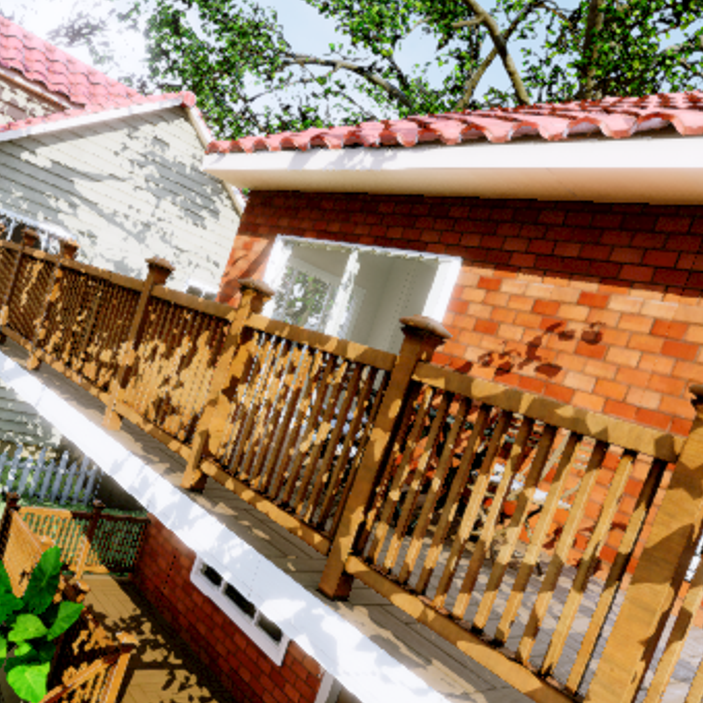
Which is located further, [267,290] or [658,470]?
[267,290]

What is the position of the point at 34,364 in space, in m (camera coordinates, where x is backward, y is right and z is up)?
(-5.32, -2.61, -0.12)

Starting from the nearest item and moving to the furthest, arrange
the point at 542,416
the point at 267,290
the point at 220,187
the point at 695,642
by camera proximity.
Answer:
1. the point at 542,416
2. the point at 267,290
3. the point at 695,642
4. the point at 220,187

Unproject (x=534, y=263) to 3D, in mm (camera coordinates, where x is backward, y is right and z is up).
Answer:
(-5732, 1513, 704)

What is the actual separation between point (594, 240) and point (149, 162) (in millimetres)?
13464

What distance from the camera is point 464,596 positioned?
6.74 ft

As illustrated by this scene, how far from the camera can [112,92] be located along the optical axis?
1666 cm

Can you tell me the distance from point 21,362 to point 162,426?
2.54 meters

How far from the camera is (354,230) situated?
294 inches

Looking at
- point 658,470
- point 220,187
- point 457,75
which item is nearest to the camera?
point 658,470

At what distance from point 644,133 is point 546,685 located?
440 cm

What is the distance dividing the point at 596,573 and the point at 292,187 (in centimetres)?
568

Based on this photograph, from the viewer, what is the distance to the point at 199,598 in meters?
7.77

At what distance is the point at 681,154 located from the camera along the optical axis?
444 centimetres

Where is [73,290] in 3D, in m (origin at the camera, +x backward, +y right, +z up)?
(-5.05, -2.14, 0.45)

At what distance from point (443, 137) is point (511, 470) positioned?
4.42m

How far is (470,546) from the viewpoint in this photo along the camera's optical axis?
422cm

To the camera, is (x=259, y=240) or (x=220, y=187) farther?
(x=220, y=187)

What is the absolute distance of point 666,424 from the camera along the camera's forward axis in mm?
4625

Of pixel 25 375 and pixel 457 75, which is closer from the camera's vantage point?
pixel 25 375

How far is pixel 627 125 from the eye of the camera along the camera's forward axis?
4.98 meters

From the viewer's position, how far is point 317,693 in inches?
240

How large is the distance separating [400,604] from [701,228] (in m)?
3.88
